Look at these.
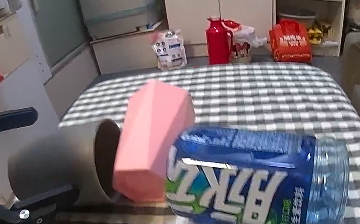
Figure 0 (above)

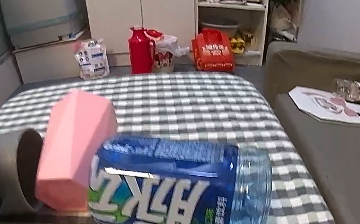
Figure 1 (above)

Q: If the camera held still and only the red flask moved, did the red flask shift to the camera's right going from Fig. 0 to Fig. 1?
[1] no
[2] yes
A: [1] no
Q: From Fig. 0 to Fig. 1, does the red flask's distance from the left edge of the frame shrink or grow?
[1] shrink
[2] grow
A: [1] shrink
